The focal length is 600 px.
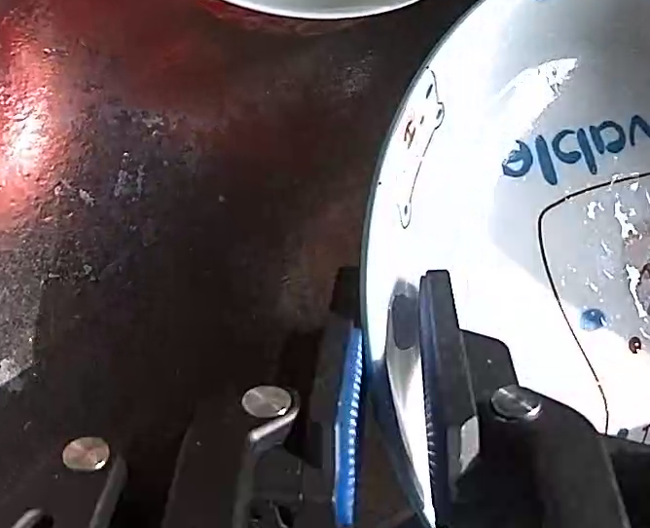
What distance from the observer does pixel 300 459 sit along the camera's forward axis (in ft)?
0.25

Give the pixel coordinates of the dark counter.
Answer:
[65,247]

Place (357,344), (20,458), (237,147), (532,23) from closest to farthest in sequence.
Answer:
(357,344) < (532,23) < (20,458) < (237,147)

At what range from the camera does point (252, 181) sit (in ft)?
0.58

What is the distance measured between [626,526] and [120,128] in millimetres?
166

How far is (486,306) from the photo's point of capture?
0.441ft

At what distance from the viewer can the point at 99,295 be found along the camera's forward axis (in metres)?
0.16

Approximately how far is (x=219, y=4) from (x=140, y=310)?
86mm

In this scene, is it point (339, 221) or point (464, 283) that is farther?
point (339, 221)

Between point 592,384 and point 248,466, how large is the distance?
10.0 centimetres

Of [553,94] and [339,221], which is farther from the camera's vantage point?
[339,221]

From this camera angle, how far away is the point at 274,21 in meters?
0.14

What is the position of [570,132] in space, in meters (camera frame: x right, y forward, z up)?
(0.064, 0.143, 0.033)

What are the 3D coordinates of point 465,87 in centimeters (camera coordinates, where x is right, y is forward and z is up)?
(3.1, 12.6, 3.9)

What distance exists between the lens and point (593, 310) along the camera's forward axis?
0.460 ft

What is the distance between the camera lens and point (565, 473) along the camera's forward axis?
0.07 metres

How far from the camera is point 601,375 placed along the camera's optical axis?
138mm
